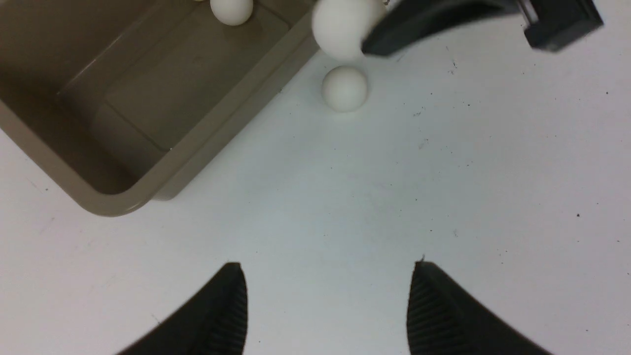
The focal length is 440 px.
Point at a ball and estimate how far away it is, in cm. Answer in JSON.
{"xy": [345, 84], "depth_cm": 38.4}
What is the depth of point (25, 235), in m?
0.393
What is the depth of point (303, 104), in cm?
42.0
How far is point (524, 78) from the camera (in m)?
0.414
